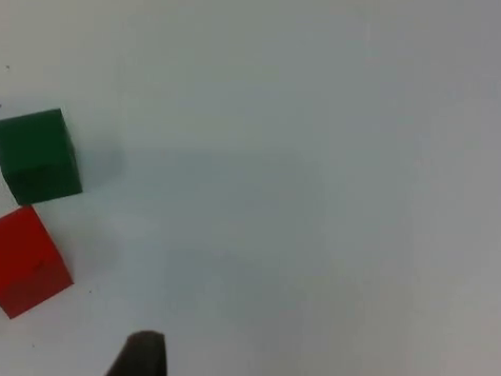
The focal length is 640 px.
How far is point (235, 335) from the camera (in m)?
0.44
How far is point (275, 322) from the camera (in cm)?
44.8
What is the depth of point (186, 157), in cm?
52.1
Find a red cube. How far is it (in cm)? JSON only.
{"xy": [18, 259], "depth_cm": 42.0}
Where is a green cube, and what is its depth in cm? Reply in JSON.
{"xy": [39, 167], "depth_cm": 46.0}
